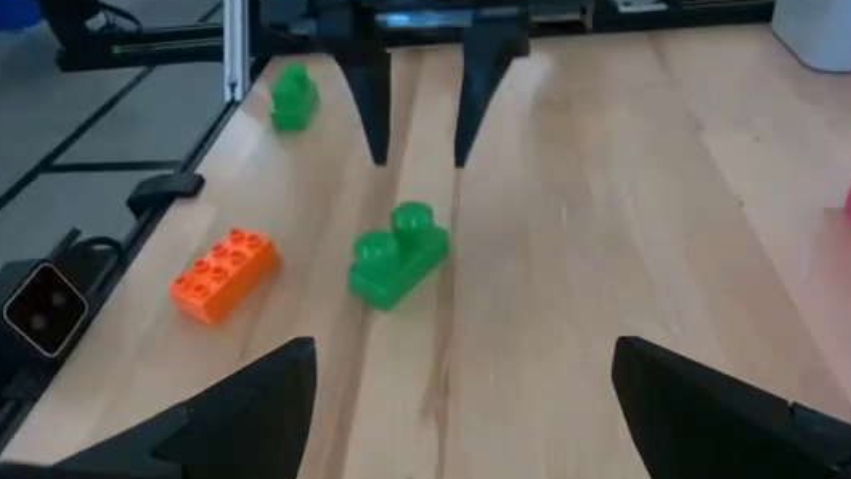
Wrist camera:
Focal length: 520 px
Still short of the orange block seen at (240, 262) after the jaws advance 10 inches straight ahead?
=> no
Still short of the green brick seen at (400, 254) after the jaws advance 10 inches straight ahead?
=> no
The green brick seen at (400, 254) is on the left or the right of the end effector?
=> left
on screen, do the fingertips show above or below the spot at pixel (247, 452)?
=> above
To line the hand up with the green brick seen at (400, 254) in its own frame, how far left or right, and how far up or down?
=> left 0.7 inches, down 1.6 inches
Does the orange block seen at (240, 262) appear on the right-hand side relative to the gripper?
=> no
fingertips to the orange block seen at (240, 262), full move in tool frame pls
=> left 4.6 inches, down 2.1 inches, forward 8.1 inches
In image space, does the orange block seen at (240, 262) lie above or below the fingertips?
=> above
